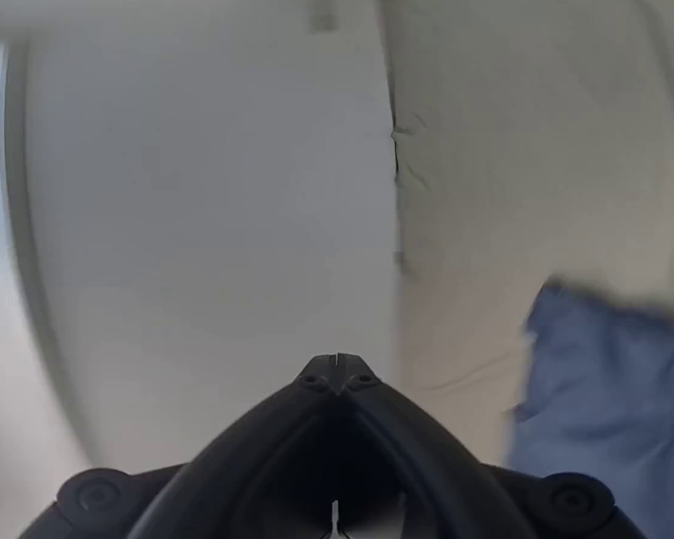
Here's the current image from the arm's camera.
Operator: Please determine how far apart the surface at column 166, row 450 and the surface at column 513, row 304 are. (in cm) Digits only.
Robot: 194.4
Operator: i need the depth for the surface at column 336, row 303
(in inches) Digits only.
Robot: 58.0
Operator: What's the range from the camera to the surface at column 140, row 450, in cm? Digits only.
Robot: 165.0
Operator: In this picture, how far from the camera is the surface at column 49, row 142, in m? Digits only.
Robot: 1.223
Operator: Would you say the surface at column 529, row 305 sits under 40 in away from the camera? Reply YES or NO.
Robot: YES
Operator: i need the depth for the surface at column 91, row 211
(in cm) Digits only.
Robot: 132.0
